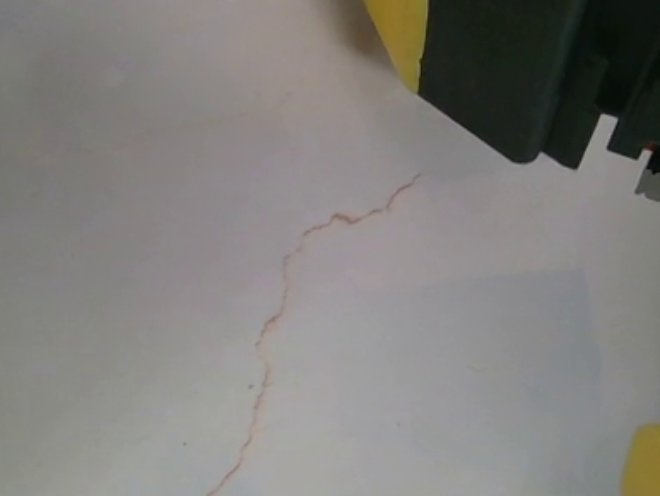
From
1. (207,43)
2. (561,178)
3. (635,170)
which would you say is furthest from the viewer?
(635,170)

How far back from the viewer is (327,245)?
0.584ft

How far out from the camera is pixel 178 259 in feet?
0.458

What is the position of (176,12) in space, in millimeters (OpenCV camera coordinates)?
(-35, -53, 147)

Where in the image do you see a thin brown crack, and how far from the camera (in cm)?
[267, 332], 15.8 cm

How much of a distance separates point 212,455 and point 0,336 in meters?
0.052

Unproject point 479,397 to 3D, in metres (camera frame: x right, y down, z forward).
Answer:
(0.049, 0.049, 0.230)

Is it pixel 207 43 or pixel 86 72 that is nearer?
pixel 86 72

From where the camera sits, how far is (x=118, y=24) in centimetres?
13.4

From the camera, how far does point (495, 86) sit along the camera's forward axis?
0.164 metres

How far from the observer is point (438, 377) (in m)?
0.212

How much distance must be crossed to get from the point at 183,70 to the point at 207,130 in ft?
0.047

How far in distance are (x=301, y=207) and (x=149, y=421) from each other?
0.067 metres

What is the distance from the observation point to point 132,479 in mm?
126

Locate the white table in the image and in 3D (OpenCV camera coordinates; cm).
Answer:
[158,142], at (-3.6, -2.2, 13.9)

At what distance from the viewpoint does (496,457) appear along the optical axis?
0.234m

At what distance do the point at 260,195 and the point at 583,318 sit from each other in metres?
0.202

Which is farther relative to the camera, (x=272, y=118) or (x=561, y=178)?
(x=561, y=178)

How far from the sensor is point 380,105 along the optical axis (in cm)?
20.5
